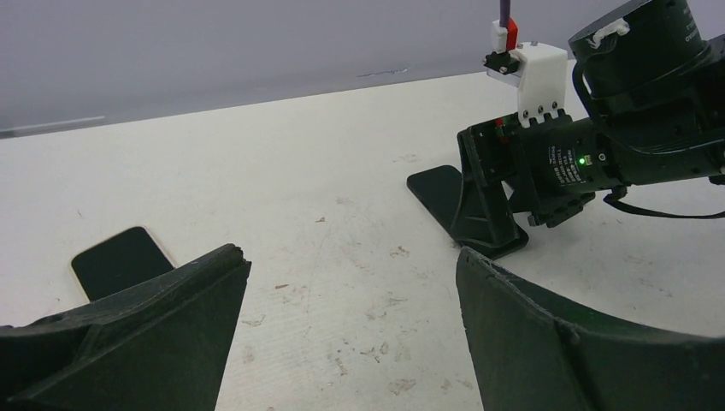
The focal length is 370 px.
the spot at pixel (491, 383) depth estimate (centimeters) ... 10.5
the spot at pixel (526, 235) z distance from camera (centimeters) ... 39.4
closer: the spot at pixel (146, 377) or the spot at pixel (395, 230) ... spot at pixel (146, 377)
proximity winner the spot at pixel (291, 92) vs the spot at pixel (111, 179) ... spot at pixel (111, 179)
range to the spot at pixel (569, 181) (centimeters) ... 27.9
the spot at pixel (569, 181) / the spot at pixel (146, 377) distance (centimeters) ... 29.1
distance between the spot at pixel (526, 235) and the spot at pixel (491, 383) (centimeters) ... 32.2
